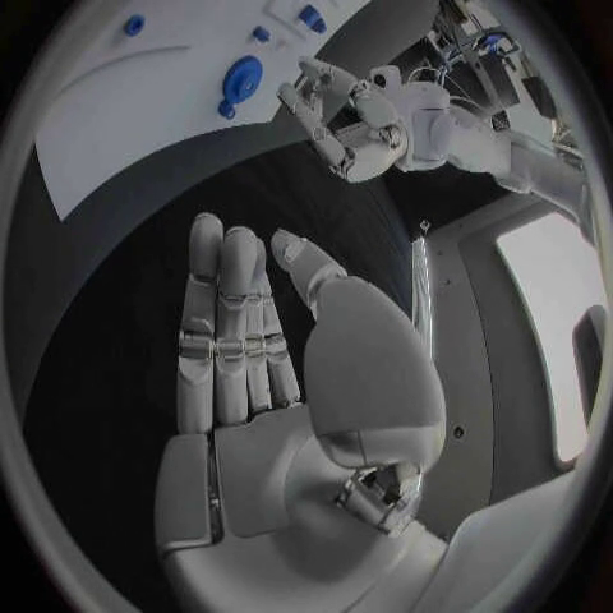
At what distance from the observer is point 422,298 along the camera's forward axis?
204.9 cm

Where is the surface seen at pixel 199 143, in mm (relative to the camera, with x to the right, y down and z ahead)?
(-158, -200, 192)

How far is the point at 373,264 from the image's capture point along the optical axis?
4.582 ft

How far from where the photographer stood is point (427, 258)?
2.371 metres

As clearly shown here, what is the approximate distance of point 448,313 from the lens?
157.7 cm

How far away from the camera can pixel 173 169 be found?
0.183 m

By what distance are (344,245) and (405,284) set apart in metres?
1.413

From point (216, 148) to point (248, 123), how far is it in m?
0.071

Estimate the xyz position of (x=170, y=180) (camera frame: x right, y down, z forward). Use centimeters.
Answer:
(-20.6, -15.7, 19.5)

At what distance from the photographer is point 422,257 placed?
2.491m

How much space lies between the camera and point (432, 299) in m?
1.887

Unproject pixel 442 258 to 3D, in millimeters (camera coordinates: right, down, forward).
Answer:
(2165, -575, 2085)

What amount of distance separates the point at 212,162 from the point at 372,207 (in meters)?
1.723

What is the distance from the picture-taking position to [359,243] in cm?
127.9

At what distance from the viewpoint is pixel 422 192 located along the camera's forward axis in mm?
2284

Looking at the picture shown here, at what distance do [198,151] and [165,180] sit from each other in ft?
0.213
